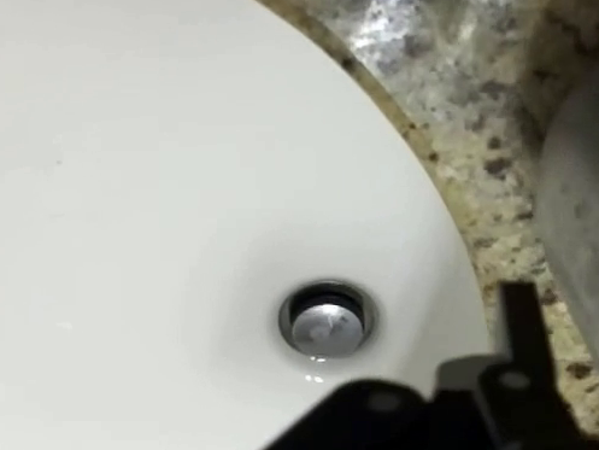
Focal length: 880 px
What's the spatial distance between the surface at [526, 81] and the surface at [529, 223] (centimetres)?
4.6 centimetres.
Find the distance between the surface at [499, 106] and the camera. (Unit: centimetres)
23.6 centimetres.
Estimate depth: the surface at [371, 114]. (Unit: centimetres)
24.2 centimetres.
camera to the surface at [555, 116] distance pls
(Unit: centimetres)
23.6 centimetres.
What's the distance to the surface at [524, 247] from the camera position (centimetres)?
26.0 centimetres.
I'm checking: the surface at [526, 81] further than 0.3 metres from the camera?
No.
